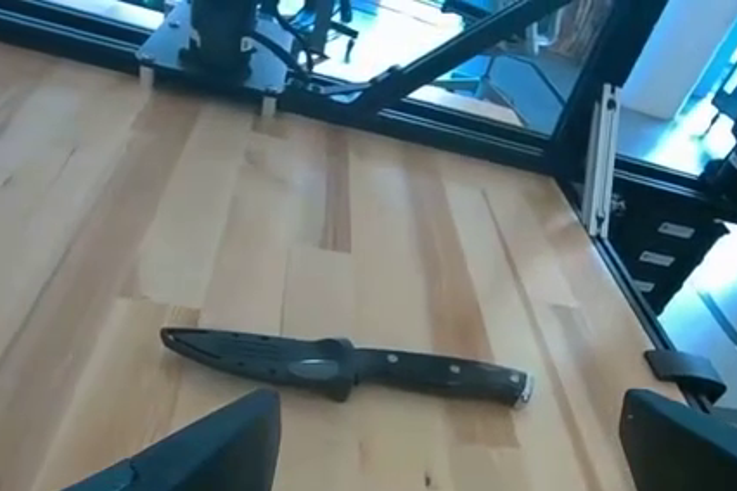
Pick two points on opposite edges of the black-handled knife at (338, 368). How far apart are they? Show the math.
Real span: about 18.6 cm
Edge pixels: (190, 358), (532, 383)
Apparent span = sqrt((532 - 190)^2 + (383 - 358)^2) = 343 px
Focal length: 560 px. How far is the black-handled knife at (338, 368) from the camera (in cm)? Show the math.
Distance = focal length * real span / apparent span = 560 * 18.6 / 343 = 30.4 cm
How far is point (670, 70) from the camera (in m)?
3.490
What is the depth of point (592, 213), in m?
0.538
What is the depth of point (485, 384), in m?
0.317
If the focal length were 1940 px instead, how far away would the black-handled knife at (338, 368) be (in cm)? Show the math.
Distance = focal length * real span / apparent span = 1940 * 18.6 / 343 = 105.2 cm
